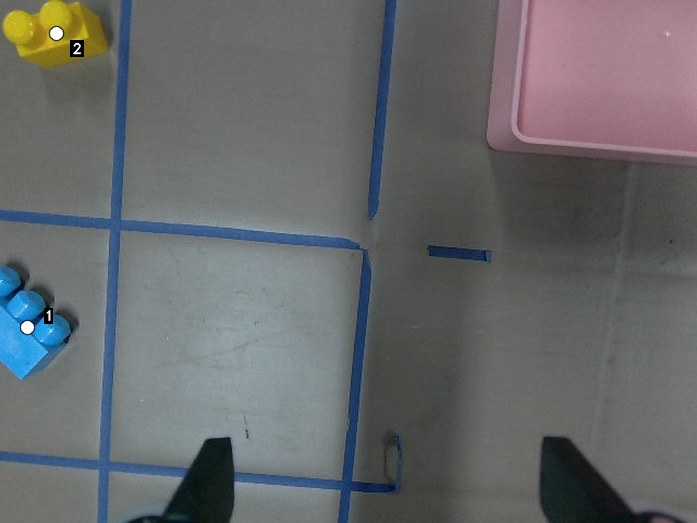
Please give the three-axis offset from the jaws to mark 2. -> Left 25.8 cm, up 21.6 cm and forward 27.8 cm
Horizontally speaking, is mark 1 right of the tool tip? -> No
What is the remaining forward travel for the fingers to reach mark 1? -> Approx. 29.6 cm
